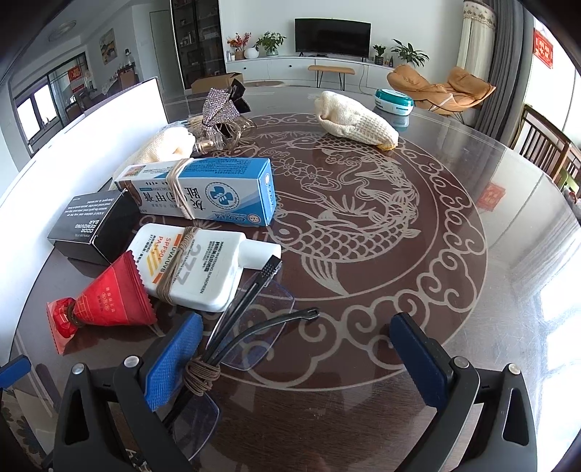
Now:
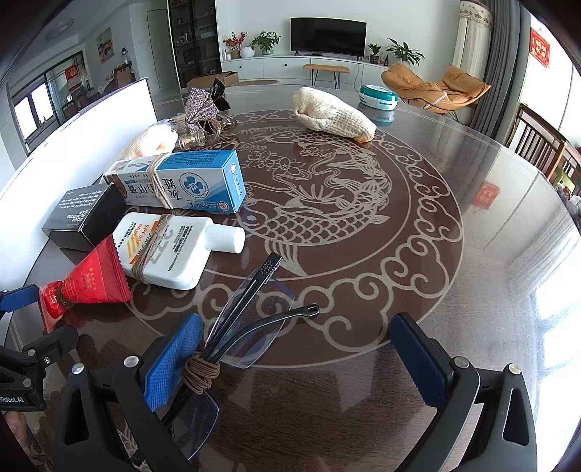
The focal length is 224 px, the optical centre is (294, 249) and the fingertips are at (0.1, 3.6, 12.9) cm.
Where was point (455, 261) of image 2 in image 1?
[481, 274]
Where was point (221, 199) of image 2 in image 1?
[252, 212]
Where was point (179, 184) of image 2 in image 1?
[204, 194]
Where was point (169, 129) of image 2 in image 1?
[186, 132]
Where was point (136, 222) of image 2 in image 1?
[155, 235]
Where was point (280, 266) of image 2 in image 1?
[320, 284]
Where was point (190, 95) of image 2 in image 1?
[208, 96]
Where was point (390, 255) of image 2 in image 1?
[424, 271]
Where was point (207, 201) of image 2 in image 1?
[236, 213]
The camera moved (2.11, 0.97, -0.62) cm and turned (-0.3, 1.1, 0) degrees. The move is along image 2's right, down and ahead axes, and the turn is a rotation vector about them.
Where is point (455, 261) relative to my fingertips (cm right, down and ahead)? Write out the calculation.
In image 1: (481, 274)
Lens distortion: too large to triangulate
Depth by eye: about 13.5 cm
Right of the camera: about 12.0 cm
Down from the camera: about 0.9 cm
Offset = (right, down, depth) - fingertips = (12.0, 0.9, 13.5) - (0.1, 3.6, 12.9) = (11.9, -2.7, 0.6) cm
Between the fingers? no
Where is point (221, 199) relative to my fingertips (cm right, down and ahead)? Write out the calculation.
In image 1: (252, 212)
Lens distortion: too large to triangulate
Depth by eye: about 14.7 cm
Right of the camera: about -5.1 cm
Down from the camera: about -3.4 cm
Offset = (right, down, depth) - fingertips = (-5.1, -3.4, 14.7) - (0.1, 3.6, 12.9) = (-5.2, -7.0, 1.8) cm
Between the fingers? no
